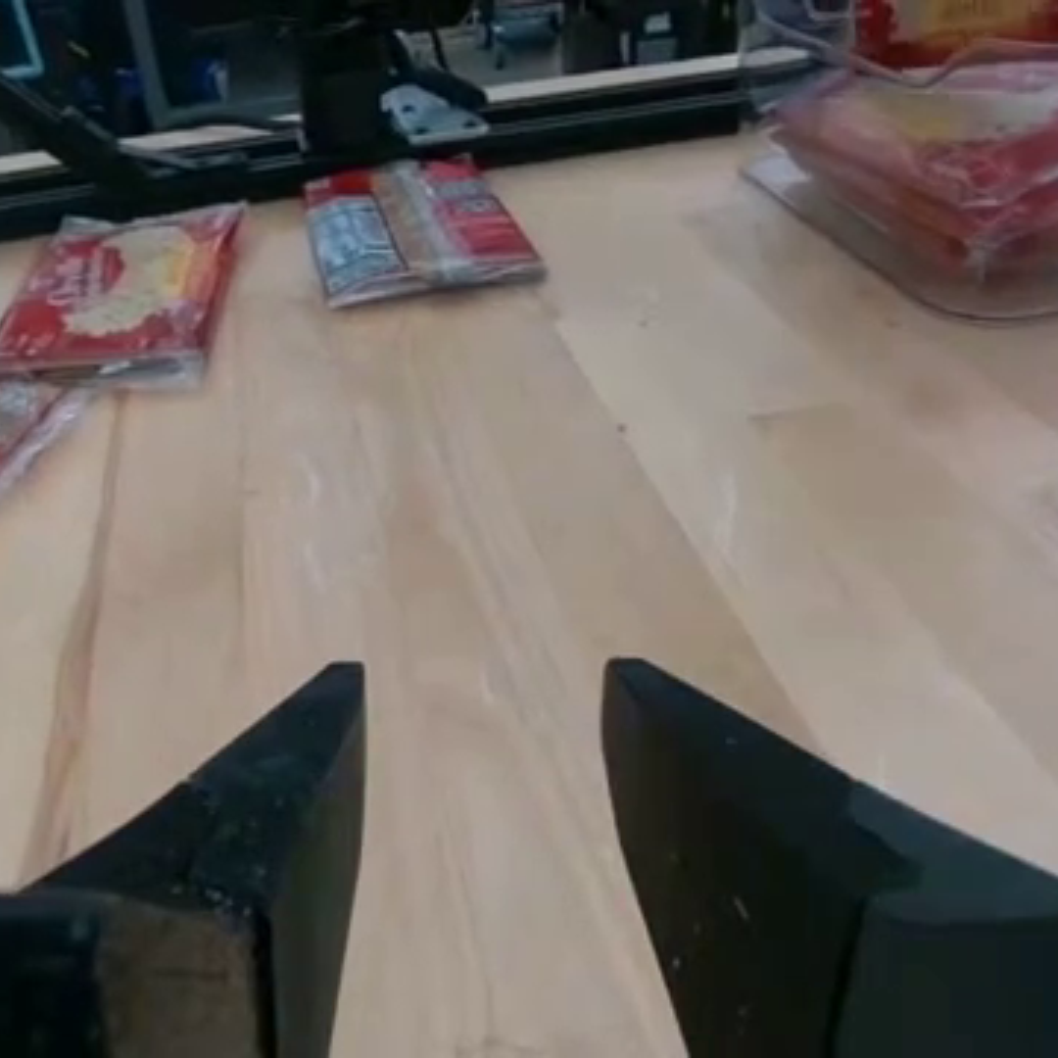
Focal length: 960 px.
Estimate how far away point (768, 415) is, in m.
0.342
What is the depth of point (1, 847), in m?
0.230
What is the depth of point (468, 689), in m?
0.256
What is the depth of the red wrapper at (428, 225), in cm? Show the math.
Actual span ≈ 10.0 cm
Edge pixels: (313, 243), (508, 214)
Span in pixels = √((508 - 313)² + (243 - 214)²) = 197 px
Depth = focal length · actual span / span in pixels = 960 · 10.0 / 197 = 48.7 cm
